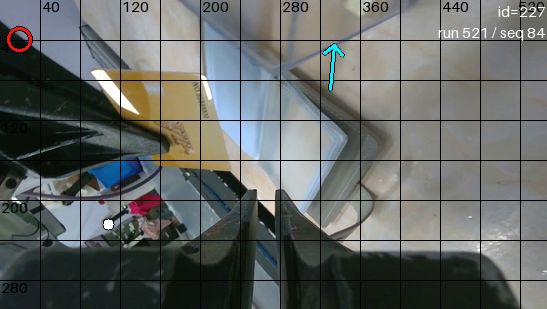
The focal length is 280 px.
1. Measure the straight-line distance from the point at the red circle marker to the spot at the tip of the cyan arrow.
About 15.5 cm apart.
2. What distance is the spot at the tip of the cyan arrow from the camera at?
Roughly 12.8 cm from the viewpoint.
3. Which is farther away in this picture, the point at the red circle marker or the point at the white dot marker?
The point at the white dot marker is more distant.
